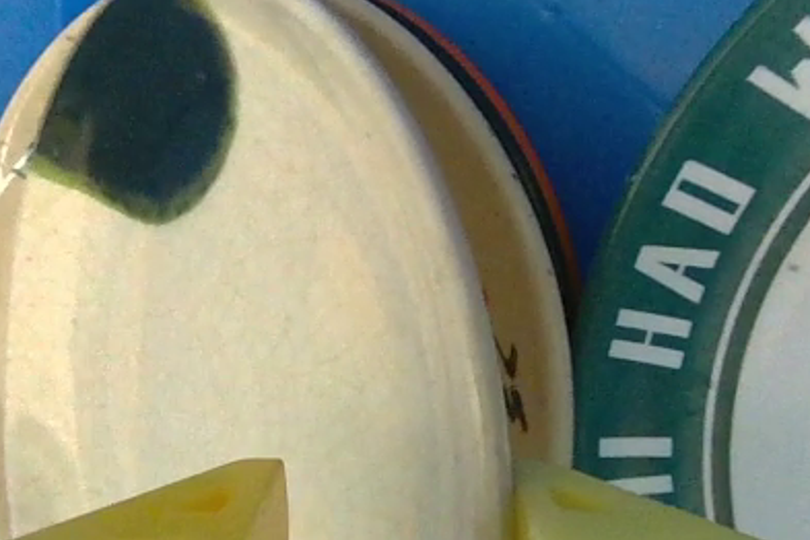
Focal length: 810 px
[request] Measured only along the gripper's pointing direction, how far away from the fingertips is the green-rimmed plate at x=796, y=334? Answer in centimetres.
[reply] Estimated 2.5 centimetres.
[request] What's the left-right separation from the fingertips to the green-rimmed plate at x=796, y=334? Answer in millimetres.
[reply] 57 millimetres to the right or so.
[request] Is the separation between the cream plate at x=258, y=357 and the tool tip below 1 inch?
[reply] no
